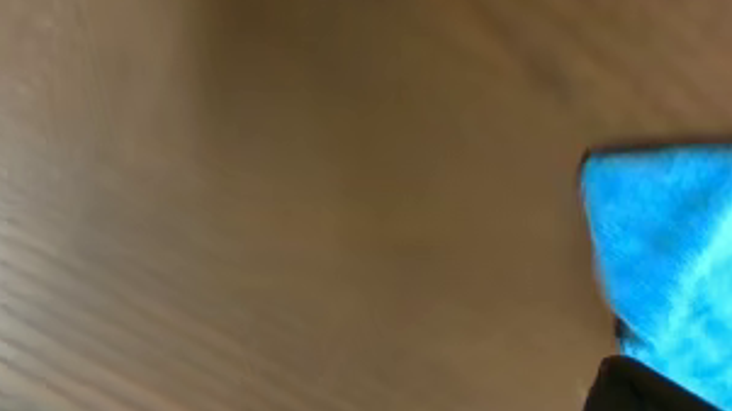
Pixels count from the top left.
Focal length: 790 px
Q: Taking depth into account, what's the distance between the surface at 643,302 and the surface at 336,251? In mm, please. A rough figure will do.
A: 129 millimeters
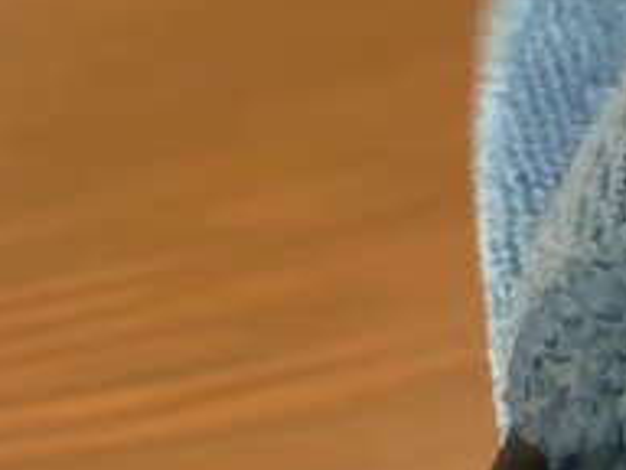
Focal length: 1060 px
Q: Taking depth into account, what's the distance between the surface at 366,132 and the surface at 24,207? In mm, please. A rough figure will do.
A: 87 millimeters
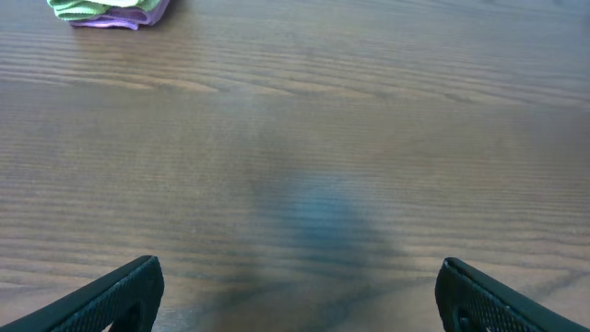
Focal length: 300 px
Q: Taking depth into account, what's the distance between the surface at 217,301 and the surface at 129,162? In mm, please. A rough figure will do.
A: 131 millimeters
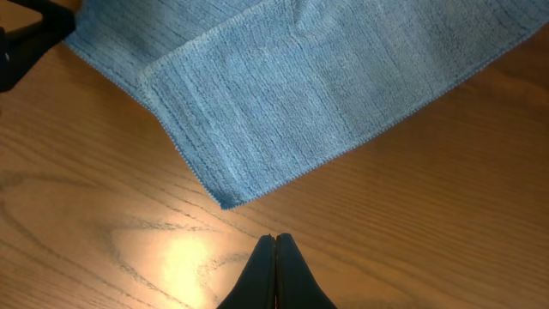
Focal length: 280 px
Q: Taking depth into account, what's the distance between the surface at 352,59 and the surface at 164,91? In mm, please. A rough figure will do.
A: 158 millimeters
